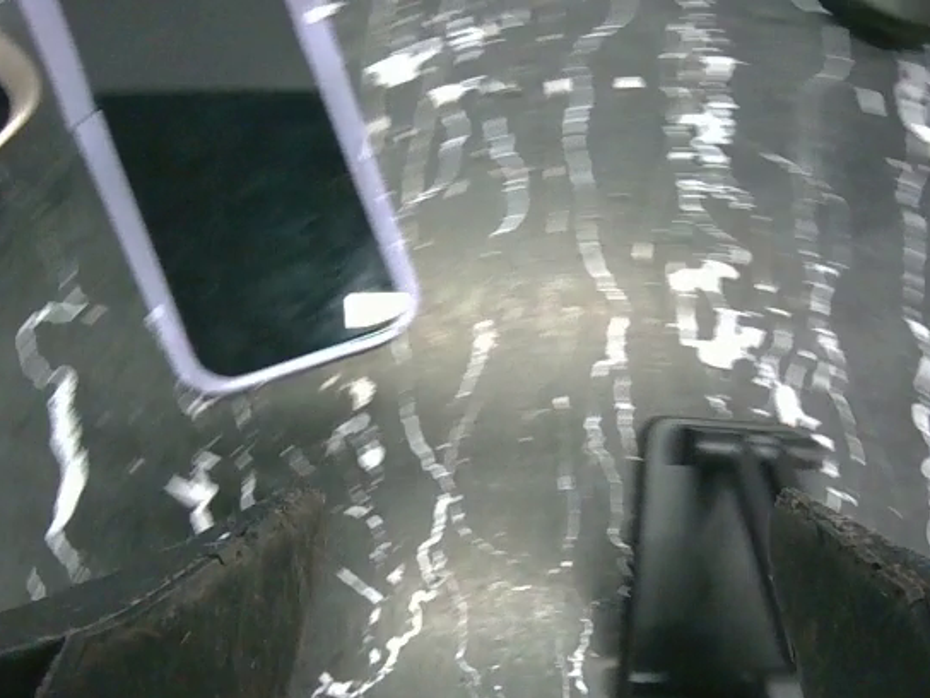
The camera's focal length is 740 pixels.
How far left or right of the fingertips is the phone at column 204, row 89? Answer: 10.6 cm to the left to line up with the phone at column 204, row 89.
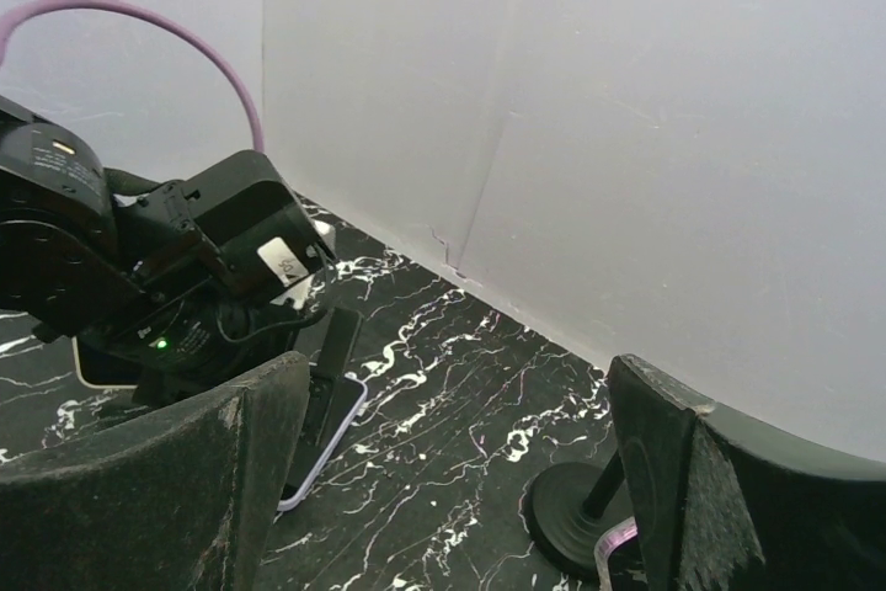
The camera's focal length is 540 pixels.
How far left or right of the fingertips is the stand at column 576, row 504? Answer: 9.1 cm to the right to line up with the stand at column 576, row 504.
